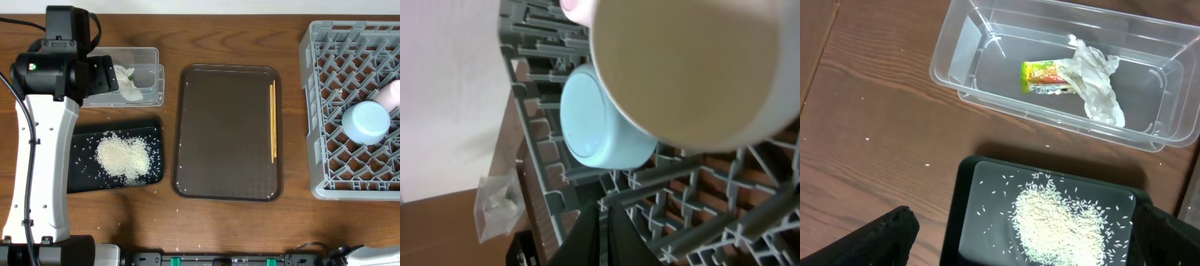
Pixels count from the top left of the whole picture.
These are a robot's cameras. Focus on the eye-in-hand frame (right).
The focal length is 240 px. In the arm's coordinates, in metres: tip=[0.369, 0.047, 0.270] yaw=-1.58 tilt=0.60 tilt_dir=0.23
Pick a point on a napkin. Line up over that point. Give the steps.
Napkin: pixel (1098, 85)
Going straight down, the gripper lands at: (1049, 177)
Offset right in the image ~ 0.067 m
Offset up in the image ~ 0.126 m
Image right, in the arm's axes = (cos(yaw), sin(yaw)) = (cos(-1.58), sin(-1.58)) = (-0.009, -1.000)
Image up, in the arm's axes = (-sin(yaw), cos(yaw)) = (1.000, -0.009)
Move = offset right * image right + offset up * image up = 0.067 * (-0.009, -1.000) + 0.126 * (1.000, -0.009) = (0.125, -0.068) m
New position = tip + move = (0.369, 0.047) + (0.125, -0.068) = (0.494, -0.021) m
Length of the move = sqrt(0.125**2 + (-0.068)**2) = 0.142 m
Lined up already (within 0.02 m)? 0.142 >= 0.02, so no
